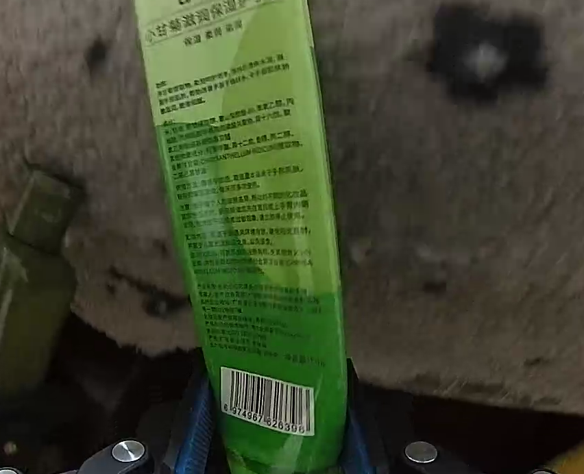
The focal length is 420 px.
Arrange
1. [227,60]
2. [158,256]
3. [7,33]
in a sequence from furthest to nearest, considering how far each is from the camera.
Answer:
[158,256], [7,33], [227,60]

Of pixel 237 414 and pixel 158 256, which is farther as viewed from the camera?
pixel 158 256

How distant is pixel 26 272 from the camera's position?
123 mm

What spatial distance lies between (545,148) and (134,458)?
112mm

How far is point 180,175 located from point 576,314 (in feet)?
0.423

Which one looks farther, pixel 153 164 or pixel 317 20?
pixel 153 164

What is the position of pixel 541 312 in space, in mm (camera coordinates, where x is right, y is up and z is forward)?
(84, -24, 122)

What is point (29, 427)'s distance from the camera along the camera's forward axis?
0.121 meters

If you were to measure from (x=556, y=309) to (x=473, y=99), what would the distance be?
0.079m

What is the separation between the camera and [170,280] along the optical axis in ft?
0.590

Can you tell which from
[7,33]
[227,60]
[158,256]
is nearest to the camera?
[227,60]

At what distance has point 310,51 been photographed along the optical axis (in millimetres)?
76

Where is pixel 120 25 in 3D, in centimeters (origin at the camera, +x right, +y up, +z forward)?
(-4.6, 6.0, 10.0)

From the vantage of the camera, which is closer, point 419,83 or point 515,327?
point 419,83

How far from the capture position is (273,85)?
0.078m

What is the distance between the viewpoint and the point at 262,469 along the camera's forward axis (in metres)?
0.097

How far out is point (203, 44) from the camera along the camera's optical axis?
0.265 ft

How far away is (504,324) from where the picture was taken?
13.4 cm

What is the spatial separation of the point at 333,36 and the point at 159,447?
3.89 inches

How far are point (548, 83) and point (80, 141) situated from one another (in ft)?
0.446

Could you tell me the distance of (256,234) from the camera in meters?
0.087

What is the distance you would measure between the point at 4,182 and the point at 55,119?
0.060m

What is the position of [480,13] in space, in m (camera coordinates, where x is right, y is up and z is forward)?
(0.041, 0.050, 0.077)
